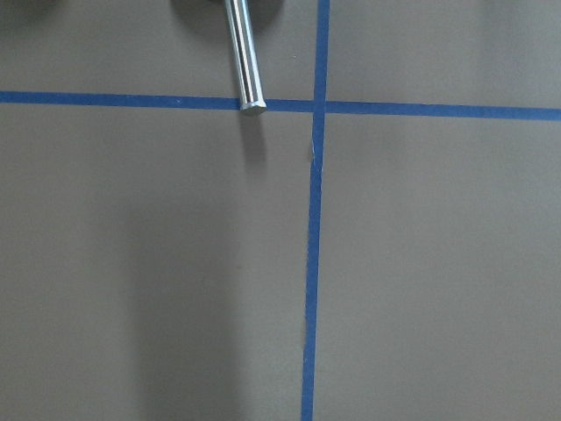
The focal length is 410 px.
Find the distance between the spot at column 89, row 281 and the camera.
Its depth is about 34.6cm.
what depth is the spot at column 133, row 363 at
Roughly 34.7cm from the viewpoint.
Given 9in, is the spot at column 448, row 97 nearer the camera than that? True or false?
false
